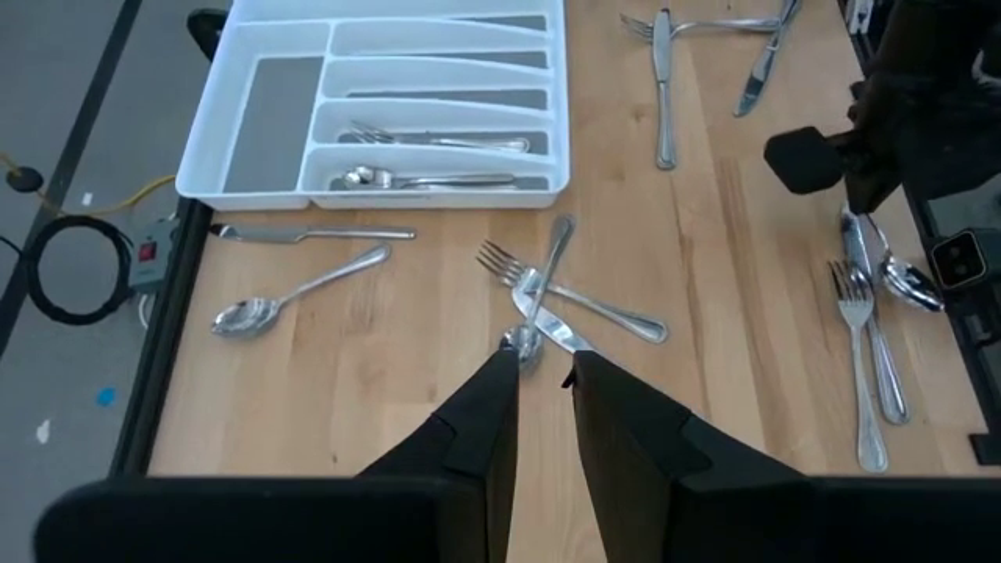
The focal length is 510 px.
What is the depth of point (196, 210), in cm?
52.4
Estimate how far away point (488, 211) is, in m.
0.522
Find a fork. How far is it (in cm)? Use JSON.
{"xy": [502, 265], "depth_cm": 49.6}
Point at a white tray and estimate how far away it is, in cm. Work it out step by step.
Position in the image: (446, 68)
Opposite edges: (199, 105), (566, 105)
Span in pixels = 566 - 199 = 367 px
Real span ≈ 39.1 cm
Depth = focal length * real span / span in pixels = 510 * 39.1 / 367 = 54.3 cm
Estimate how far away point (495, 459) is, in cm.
6.2
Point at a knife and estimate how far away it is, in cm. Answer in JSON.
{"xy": [247, 233], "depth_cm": 52.3}
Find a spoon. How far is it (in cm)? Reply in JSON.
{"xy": [247, 319], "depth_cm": 47.3}
